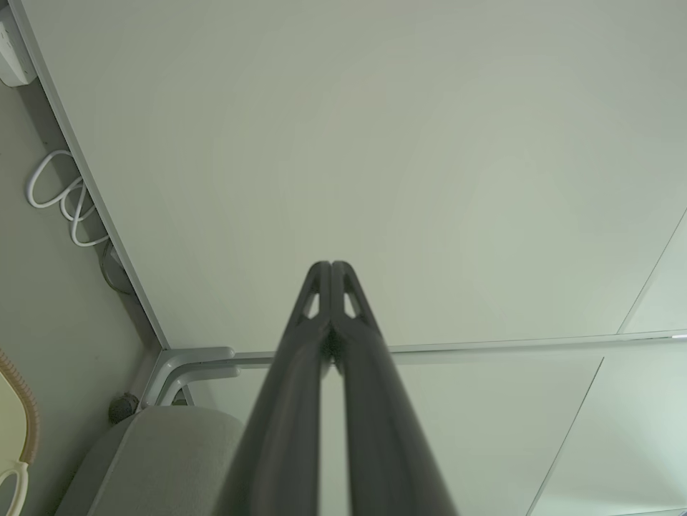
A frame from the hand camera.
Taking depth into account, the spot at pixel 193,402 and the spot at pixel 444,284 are 809 mm apart.
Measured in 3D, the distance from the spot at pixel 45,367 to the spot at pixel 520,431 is 1294 mm.
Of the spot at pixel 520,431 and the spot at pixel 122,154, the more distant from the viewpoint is the spot at pixel 520,431.
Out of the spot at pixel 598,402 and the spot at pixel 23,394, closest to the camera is the spot at pixel 23,394.
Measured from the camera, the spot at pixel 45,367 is 600 mm away.
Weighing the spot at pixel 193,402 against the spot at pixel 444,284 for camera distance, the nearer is the spot at pixel 444,284.
